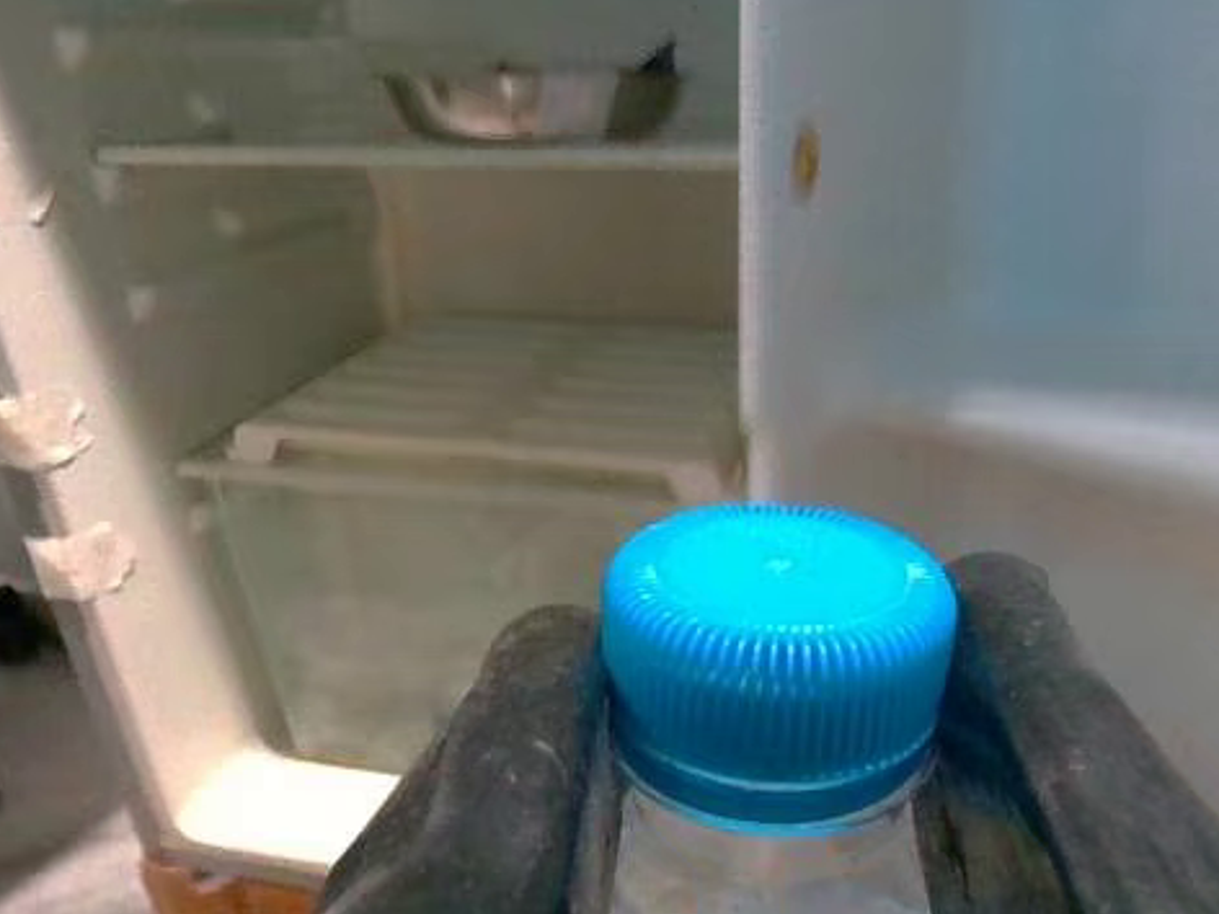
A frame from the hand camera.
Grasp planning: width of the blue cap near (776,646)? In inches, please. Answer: Roughly 1.1 inches.
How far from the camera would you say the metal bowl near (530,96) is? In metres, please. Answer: Maybe 0.468 metres.
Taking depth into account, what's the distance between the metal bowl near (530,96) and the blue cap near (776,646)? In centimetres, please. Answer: Close to 45.8 centimetres.
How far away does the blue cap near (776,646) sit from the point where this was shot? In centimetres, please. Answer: It's 7.4 centimetres away.
